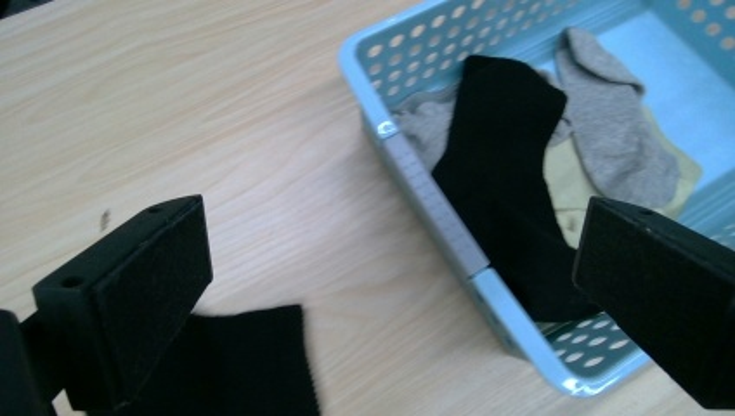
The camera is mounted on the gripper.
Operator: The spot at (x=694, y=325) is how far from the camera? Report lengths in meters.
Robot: Approximately 0.065 m.
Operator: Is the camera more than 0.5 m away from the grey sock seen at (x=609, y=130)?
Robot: No.
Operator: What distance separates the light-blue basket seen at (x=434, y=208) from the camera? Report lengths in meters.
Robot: Approximately 0.180 m.
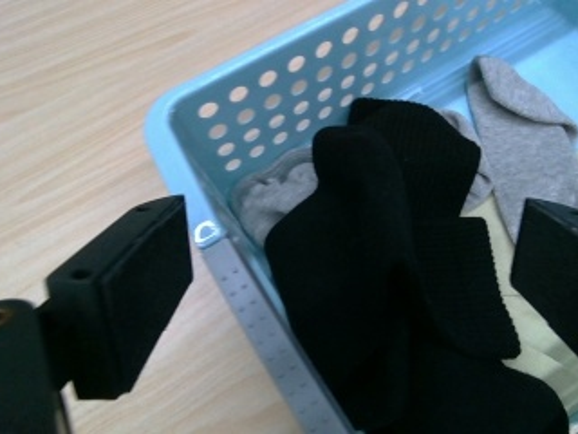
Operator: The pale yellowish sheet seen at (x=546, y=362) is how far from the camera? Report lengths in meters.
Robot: Approximately 0.174 m.
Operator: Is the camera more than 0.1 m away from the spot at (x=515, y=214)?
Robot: Yes.
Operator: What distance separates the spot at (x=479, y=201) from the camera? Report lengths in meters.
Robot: Approximately 0.211 m.
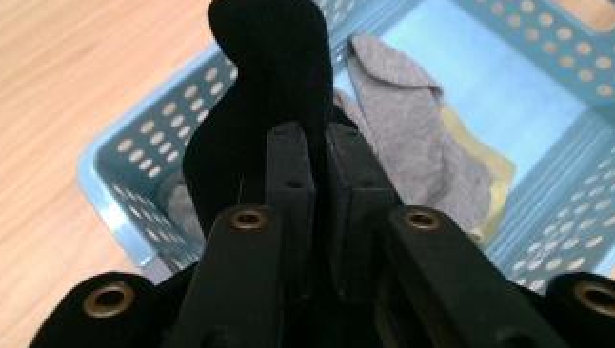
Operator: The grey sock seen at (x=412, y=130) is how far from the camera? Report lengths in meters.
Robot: Approximately 0.276 m.
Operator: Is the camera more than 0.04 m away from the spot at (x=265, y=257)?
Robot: Yes.
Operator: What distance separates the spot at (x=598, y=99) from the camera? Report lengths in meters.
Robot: Approximately 0.296 m.
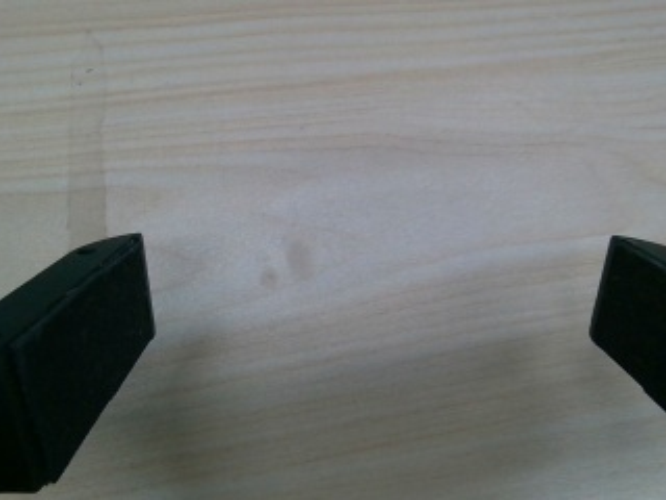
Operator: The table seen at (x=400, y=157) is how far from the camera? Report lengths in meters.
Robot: Approximately 0.127 m.
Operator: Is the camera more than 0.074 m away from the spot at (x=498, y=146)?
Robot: Yes.
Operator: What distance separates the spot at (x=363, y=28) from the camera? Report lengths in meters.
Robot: Approximately 0.144 m.
